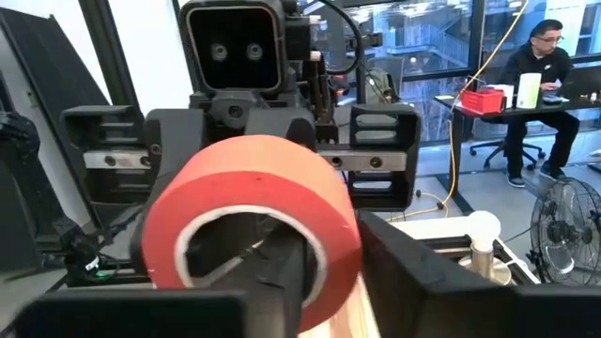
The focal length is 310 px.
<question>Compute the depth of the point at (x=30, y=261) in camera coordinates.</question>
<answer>220.7 centimeters</answer>
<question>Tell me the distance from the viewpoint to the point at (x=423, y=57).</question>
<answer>342.7 centimeters</answer>
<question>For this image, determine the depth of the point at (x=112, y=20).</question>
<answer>52.8 centimeters</answer>
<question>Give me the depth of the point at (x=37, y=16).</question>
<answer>233.2 centimeters</answer>
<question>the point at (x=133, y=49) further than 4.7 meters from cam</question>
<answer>No</answer>
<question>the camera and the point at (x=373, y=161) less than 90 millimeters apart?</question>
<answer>No</answer>
